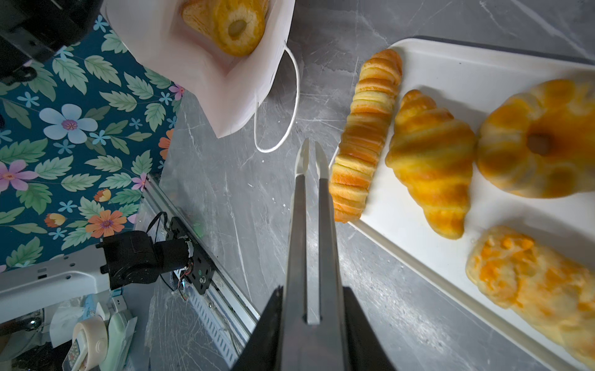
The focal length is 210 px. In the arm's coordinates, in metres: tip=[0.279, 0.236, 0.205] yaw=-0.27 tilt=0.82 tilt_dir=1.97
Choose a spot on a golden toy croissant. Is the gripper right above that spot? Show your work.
Golden toy croissant: pixel (431, 161)
Spot straight below the gripper: (396, 243)
Gap right in the image ~ 0.046 m
Gap up in the image ~ 0.079 m
Image right, in the arm's axes = (cos(yaw), sin(yaw)) = (cos(-0.27), sin(-0.27)) = (0.964, -0.267)
Image up, in the arm's axes = (-sin(yaw), cos(yaw)) = (0.267, 0.964)
Move = gap right * image right + gap up * image up = 0.046 * (0.964, -0.267) + 0.079 * (0.267, 0.964) = (0.065, 0.064) m
Goal = tip + move = (0.279, 0.236) + (0.065, 0.064) = (0.344, 0.300) m
Distance to move = sqrt(0.065**2 + 0.064**2) = 0.091 m
Lined up (within 0.02 m)? 0.091 >= 0.02, so no
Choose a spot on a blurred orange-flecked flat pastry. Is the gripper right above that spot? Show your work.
Blurred orange-flecked flat pastry: pixel (530, 279)
Spot straight below the gripper: (396, 243)
Gap right in the image ~ 0.103 m
Gap up in the image ~ -0.013 m
Image right, in the arm's axes = (cos(yaw), sin(yaw)) = (cos(-0.27), sin(-0.27)) = (0.964, -0.267)
Image up, in the arm's axes = (-sin(yaw), cos(yaw)) = (0.267, 0.964)
Move = gap right * image right + gap up * image up = 0.103 * (0.964, -0.267) + (-0.013) * (0.267, 0.964) = (0.096, -0.040) m
Goal = tip + move = (0.279, 0.236) + (0.096, -0.040) = (0.375, 0.196) m
Distance to move = sqrt(0.096**2 + (-0.040)**2) = 0.104 m
Lined up (within 0.02 m)? 0.104 >= 0.02, so no
